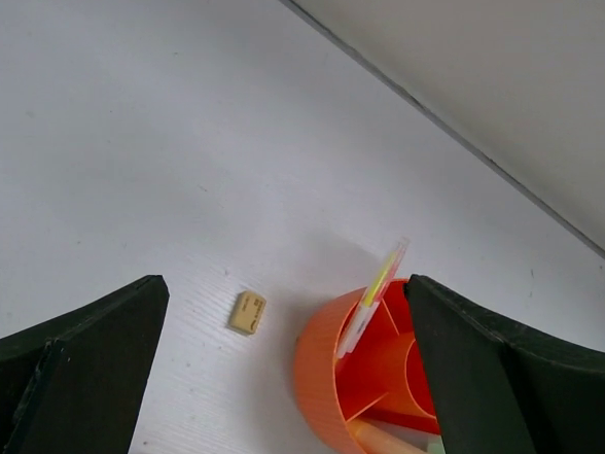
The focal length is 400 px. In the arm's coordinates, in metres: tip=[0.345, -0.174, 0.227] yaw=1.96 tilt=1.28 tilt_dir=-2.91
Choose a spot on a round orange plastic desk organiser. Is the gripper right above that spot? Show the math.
Round orange plastic desk organiser: pixel (380, 382)
Going straight down, the gripper lands at: (176, 340)
Error right in the picture ≈ 0.133 m
Error up in the picture ≈ -0.033 m
Picture right, in the arm's axes = (cos(yaw), sin(yaw)) = (cos(1.96), sin(1.96)) = (-0.379, 0.925)
Picture up, in the arm's axes = (-sin(yaw), cos(yaw)) = (-0.925, -0.379)
Move = error right × picture right + error up × picture up = 0.133 × (-0.379, 0.925) + (-0.033) × (-0.925, -0.379) = (-0.020, 0.136) m
New position = tip + move = (0.345, -0.174) + (-0.020, 0.136) = (0.325, -0.038) m
Distance to move = √((-0.020)² + 0.136²) = 0.137 m
Lined up (within 0.02 m)? 0.137 ≥ 0.02, so no
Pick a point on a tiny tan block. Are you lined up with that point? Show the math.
Tiny tan block: pixel (248, 311)
Going straight down, the gripper lands at: (176, 340)
Error right in the picture ≈ 0.057 m
Error up in the picture ≈ 0.026 m
Picture right, in the arm's axes = (cos(yaw), sin(yaw)) = (cos(1.96), sin(1.96)) = (-0.379, 0.925)
Picture up, in the arm's axes = (-sin(yaw), cos(yaw)) = (-0.925, -0.379)
Move = error right × picture right + error up × picture up = 0.057 × (-0.379, 0.925) + 0.026 × (-0.925, -0.379) = (-0.046, 0.043) m
New position = tip + move = (0.345, -0.174) + (-0.046, 0.043) = (0.299, -0.131) m
Distance to move = √((-0.046)² + 0.043²) = 0.063 m
Lined up (within 0.02 m)? 0.063 ≥ 0.02, so no
